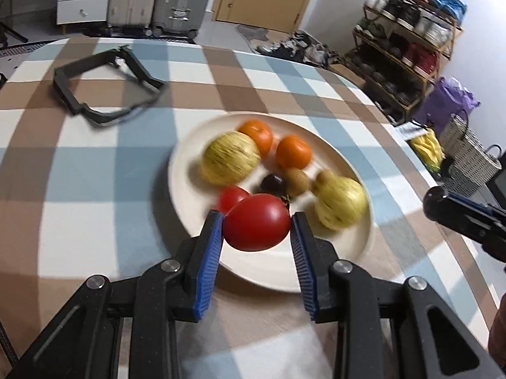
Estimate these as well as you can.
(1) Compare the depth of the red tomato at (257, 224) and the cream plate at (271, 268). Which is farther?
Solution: The cream plate.
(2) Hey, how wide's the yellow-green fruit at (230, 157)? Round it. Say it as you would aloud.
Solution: Six centimetres.
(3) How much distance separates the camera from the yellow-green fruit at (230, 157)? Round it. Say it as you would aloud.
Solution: Twenty-three centimetres.
